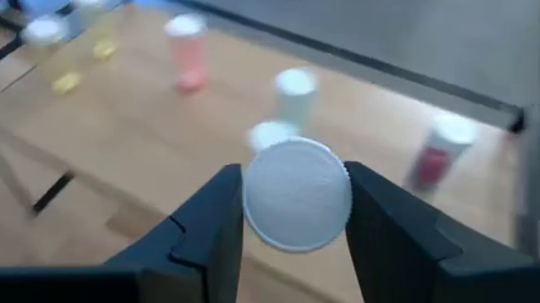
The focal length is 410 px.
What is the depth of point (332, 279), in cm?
25.1
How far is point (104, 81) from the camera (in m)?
0.36
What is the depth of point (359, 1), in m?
2.34
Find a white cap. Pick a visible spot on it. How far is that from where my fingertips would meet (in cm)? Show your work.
Where the fingertips would meet: pixel (298, 179), depth ≈ 10.9 cm
White cap: pixel (295, 174), depth ≈ 9.7 cm
Ahead = object depth - fingertip depth = 9.7 - 10.9 = -1.2 cm
Right of the fingertips ≈ -0.2 cm
Down from the fingertips ≈ -0.3 cm
Total distance = sqrt(ahead^2 + right^2 + down^2) = sqrt((-1.2)^2 + (-0.2)^2 + (-0.3)^2) = 1.3 cm
